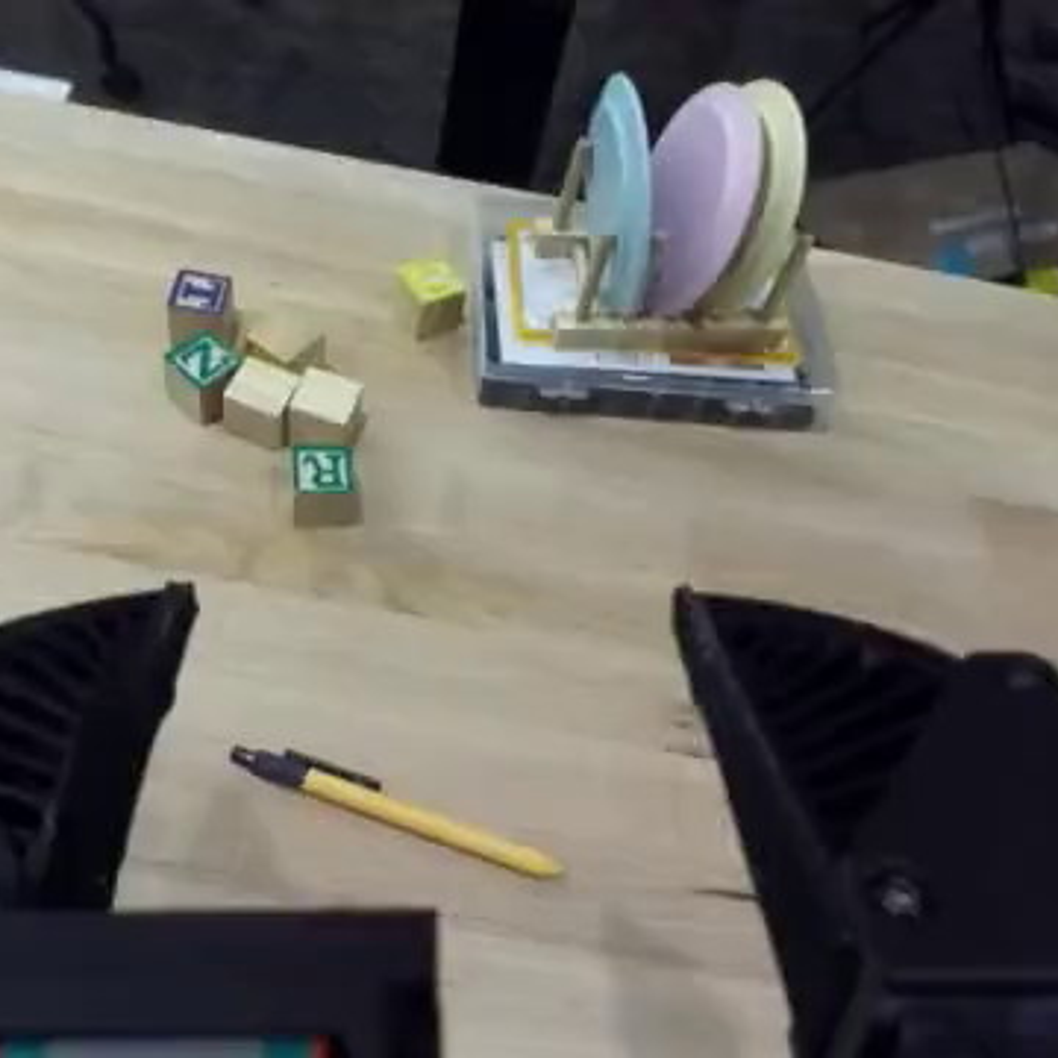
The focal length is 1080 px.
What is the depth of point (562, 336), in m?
0.563
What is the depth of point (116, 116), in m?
0.679
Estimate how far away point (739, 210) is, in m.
0.495
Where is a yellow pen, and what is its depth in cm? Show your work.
Location: (289, 768)
Opposite edges: (236, 749), (561, 869)
Apparent span = √((561 - 236)² + (869 - 749)²) = 346 px
Physical span ≈ 14.6 cm
Depth = focal length × physical span / apparent span = 1080 × 14.6 / 346 = 45.6 cm
